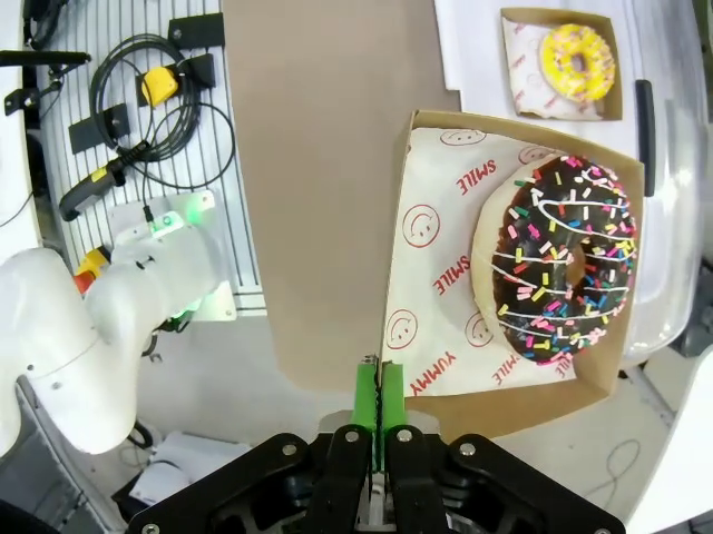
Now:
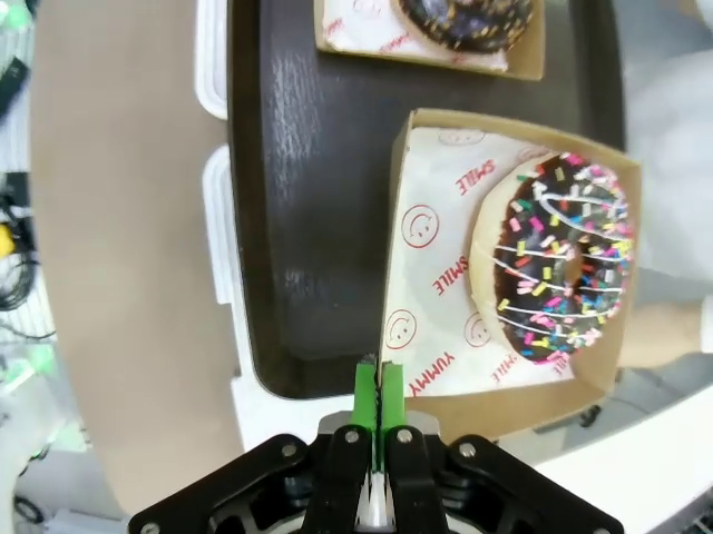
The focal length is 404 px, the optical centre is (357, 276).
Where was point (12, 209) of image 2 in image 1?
[180, 52]
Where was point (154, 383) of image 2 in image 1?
[354, 192]
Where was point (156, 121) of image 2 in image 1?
out of view
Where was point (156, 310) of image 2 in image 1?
[368, 106]
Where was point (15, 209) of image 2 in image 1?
[182, 51]
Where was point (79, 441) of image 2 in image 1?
[227, 308]
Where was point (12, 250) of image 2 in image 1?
[174, 93]
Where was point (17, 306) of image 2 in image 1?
[171, 155]
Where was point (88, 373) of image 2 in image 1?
[272, 186]
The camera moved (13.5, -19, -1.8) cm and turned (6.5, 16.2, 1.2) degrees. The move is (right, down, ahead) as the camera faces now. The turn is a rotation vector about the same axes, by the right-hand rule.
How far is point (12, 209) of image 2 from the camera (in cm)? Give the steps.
Match in image 1: (180, 52)
Lens distortion: too large to triangulate
Estimated depth ≈ 49.5 cm
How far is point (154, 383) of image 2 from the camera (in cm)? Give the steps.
Match in image 1: (354, 192)
Lens distortion: too large to triangulate
Estimated depth ≈ 48.6 cm
